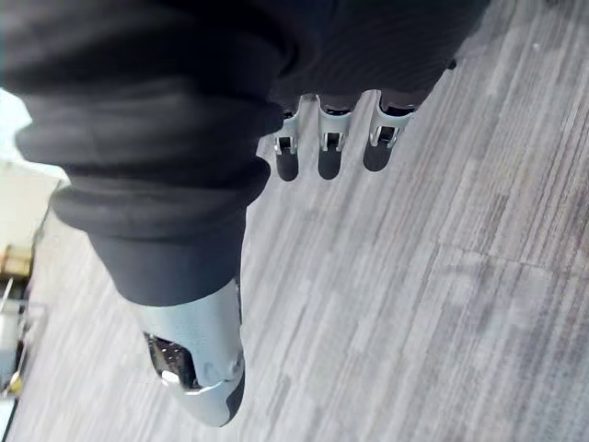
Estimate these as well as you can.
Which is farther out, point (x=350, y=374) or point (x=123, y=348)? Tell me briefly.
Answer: The more distant is point (x=123, y=348).
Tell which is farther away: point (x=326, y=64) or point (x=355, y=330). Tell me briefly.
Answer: My answer is point (x=355, y=330).
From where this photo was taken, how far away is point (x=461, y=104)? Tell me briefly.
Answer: Depth: 621 millimetres.
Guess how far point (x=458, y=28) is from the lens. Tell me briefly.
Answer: It's 69 millimetres away.
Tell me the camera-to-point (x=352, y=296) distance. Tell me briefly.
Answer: Roughly 664 millimetres from the viewpoint.
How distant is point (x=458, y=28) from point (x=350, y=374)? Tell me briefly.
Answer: They're about 661 millimetres apart.
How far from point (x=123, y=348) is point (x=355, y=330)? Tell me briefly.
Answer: Somewhere around 1349 millimetres.
